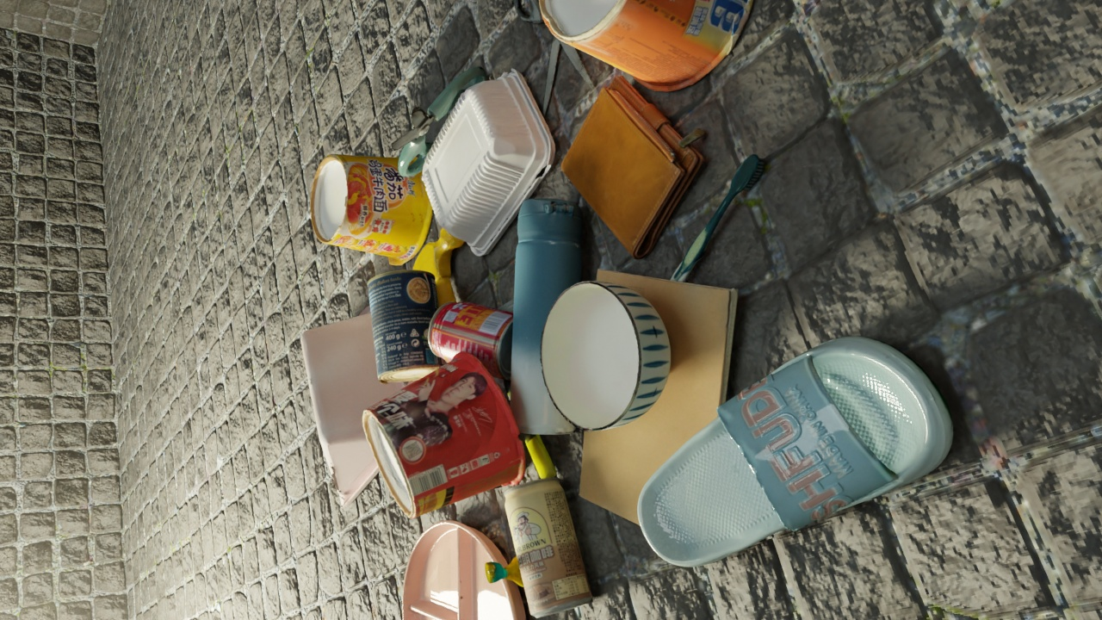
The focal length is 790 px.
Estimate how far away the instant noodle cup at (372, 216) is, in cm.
98.6
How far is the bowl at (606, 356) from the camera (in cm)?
63.0
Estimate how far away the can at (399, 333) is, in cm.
86.7
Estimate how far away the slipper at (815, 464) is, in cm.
53.2
